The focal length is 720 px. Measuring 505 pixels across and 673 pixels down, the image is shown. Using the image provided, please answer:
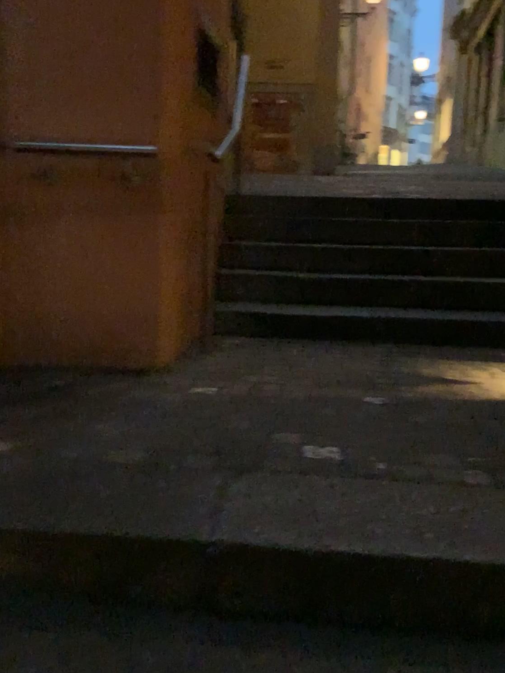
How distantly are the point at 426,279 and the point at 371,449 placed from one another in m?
2.13

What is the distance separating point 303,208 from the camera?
16.2ft

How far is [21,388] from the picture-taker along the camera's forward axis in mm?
2507

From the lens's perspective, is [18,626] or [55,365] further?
[55,365]

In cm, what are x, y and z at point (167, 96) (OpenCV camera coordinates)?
(-32, -92, 278)

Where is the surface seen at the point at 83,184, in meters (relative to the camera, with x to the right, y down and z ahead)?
(-0.63, -0.57, 2.71)

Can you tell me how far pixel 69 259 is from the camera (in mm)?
2744

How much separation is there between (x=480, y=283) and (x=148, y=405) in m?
2.36

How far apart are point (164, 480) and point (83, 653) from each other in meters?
0.49

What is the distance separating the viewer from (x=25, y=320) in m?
2.77

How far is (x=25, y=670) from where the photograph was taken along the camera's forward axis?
126cm

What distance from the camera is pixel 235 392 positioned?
2.54 meters

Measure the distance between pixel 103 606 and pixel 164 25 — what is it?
2.17 metres

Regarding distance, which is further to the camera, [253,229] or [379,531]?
[253,229]

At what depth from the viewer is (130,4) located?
2626 millimetres

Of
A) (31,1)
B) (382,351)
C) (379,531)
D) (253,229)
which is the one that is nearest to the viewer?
(379,531)

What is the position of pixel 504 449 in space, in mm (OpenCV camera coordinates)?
(704, 316, 2021)

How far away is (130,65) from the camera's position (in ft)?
8.71

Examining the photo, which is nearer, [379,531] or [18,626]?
[18,626]

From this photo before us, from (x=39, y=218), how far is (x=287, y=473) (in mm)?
1495

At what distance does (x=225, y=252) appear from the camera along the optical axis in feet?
13.8

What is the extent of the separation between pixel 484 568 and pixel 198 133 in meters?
2.55

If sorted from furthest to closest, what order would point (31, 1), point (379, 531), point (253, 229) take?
point (253, 229) > point (31, 1) > point (379, 531)
